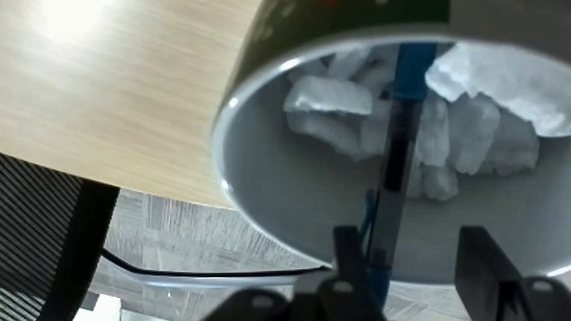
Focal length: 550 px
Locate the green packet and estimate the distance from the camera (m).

This image doesn't seem to have a green packet in it.

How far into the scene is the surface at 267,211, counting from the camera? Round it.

Roughly 0.19m

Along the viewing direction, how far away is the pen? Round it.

Roughly 0.18m

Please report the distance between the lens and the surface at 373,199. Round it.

Roughly 0.19m

